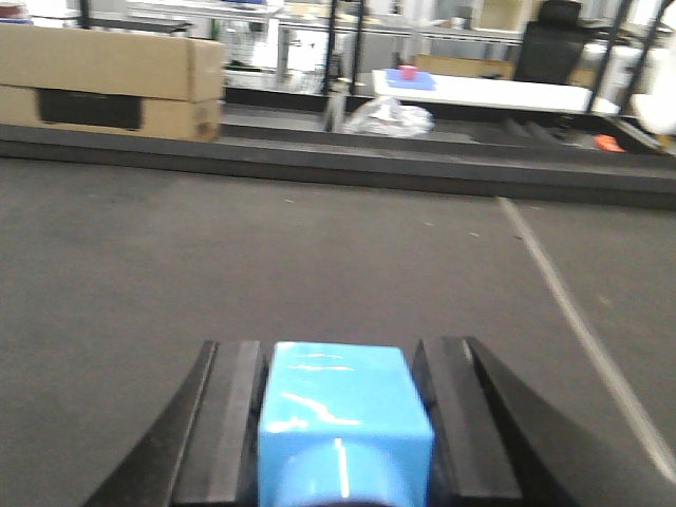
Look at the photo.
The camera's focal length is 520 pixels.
At what distance from the camera does the long cardboard box at (x=105, y=68) appear? Answer: Roughly 127.8 cm.
Who's farther from the camera here, the conveyor at (x=211, y=254) or the blue block at (x=338, y=401)? Answer: The conveyor.
How much distance lies between the long cardboard box at (x=105, y=68) and the conveyor at (x=211, y=254), point to point? Answer: Roughly 70.5 cm.
Depth of the rail at (x=370, y=164) from the viewer? Answer: Roughly 121.9 cm.
Distance of point (x=36, y=204) from the lens? Answer: Roughly 112.0 cm.
